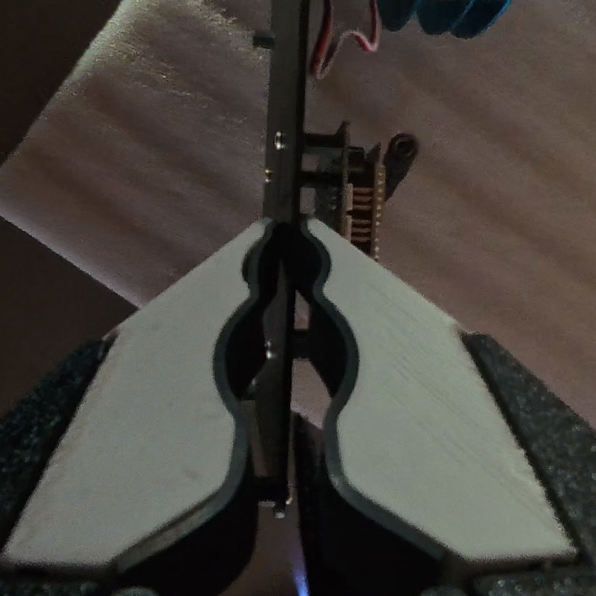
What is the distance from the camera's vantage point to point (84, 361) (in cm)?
9.0

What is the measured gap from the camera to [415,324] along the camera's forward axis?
0.321ft

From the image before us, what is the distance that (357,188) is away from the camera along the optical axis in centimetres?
16.0

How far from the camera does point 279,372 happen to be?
144mm

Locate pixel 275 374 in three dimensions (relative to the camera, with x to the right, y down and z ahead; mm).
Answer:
(-6, 19, 146)

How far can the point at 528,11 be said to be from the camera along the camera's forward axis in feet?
0.94

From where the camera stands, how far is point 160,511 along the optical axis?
0.226ft

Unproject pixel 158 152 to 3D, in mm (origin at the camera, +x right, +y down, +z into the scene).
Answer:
(-63, -65, 265)

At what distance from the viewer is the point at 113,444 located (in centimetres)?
7.7

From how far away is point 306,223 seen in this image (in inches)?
5.02

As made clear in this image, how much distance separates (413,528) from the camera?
0.221 feet
